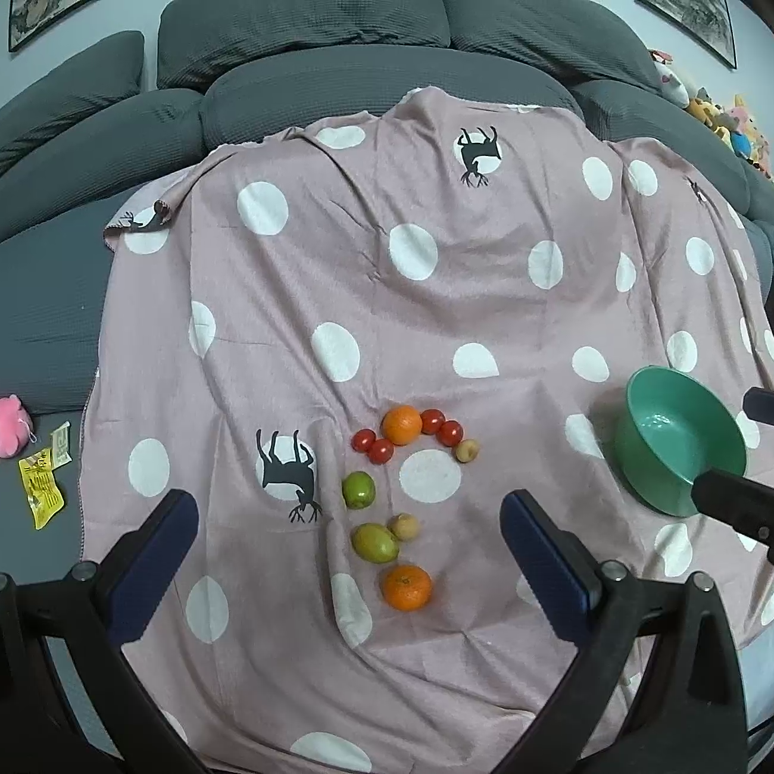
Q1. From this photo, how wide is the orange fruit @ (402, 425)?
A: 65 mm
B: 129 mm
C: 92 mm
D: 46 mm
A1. D: 46 mm

